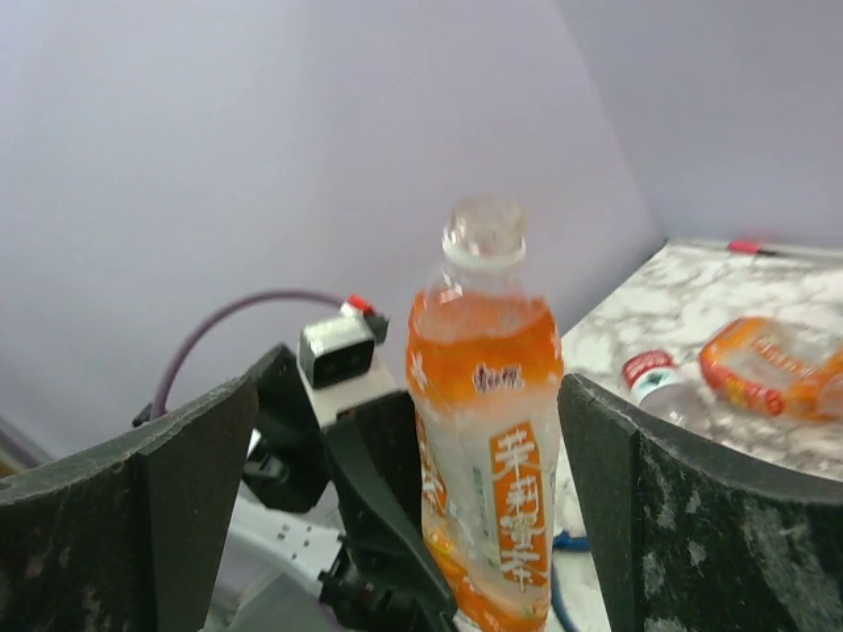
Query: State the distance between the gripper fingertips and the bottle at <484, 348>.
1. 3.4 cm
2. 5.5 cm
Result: 2
